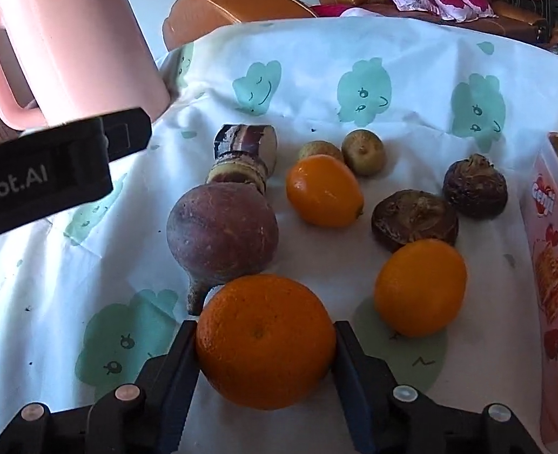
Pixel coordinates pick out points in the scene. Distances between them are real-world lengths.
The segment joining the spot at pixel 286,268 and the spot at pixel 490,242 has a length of 0.106 m.
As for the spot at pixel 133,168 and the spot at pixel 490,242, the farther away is the spot at pixel 133,168.
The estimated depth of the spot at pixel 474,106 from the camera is 0.196 m.
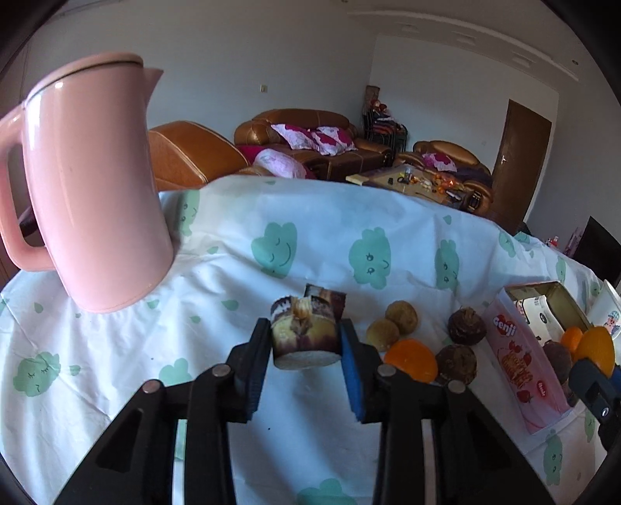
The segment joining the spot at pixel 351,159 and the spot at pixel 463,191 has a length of 1.236 m.
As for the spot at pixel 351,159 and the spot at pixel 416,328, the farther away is the spot at pixel 351,159.
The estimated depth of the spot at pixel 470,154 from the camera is 2.793 m.
